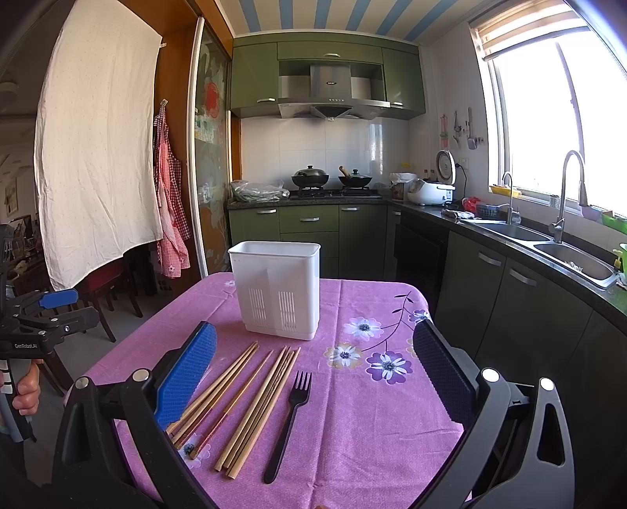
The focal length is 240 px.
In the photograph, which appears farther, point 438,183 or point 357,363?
point 438,183

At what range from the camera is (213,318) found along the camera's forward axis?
1.532 feet

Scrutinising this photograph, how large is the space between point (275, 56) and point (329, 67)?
0.497 m

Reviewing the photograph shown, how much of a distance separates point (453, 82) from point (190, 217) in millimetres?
2205

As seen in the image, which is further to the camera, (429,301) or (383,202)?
(383,202)

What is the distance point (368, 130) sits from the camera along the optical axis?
216.8cm

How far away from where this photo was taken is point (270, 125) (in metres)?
2.102

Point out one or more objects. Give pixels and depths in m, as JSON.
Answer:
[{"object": "tablecloth", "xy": [372, 423], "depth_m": 0.236}]

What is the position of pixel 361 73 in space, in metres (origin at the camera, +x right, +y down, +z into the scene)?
(0.490, -1.827, 1.827)

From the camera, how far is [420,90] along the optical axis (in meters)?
1.674

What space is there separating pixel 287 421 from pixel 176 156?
4.733 feet

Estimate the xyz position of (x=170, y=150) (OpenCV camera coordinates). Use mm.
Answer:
(-831, -636, 1147)

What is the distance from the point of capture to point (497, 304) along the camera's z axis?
0.679 metres

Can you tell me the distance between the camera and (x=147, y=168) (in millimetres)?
1071

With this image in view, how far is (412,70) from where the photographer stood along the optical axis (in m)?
1.600

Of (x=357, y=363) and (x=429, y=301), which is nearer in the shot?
(x=357, y=363)

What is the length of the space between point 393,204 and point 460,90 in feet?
3.797

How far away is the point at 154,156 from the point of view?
109.6cm
